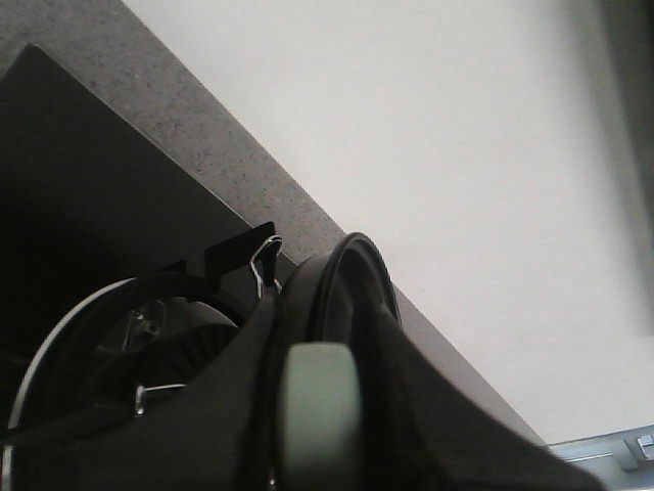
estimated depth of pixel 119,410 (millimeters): 156
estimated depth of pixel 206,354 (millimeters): 240
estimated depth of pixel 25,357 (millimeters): 199
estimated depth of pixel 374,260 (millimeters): 207
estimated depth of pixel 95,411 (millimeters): 154
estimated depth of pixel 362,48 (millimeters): 369
